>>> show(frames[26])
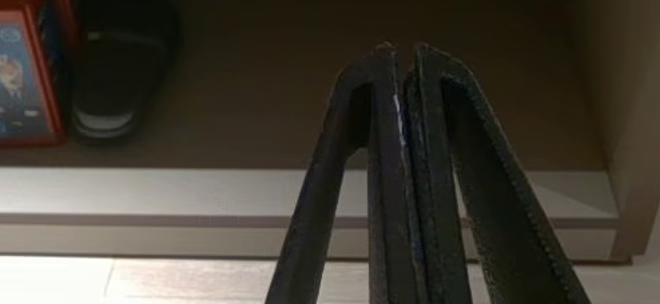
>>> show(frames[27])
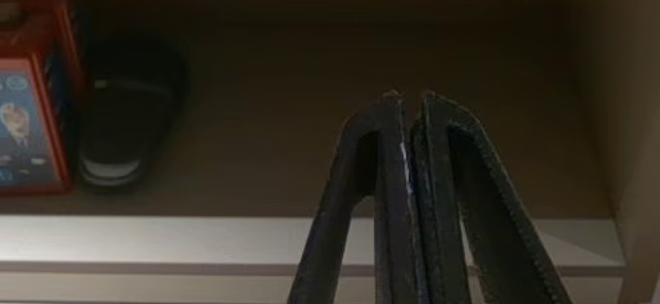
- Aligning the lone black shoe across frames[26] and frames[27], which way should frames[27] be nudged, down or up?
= up
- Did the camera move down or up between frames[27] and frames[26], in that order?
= down
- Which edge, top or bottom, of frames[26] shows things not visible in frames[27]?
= bottom
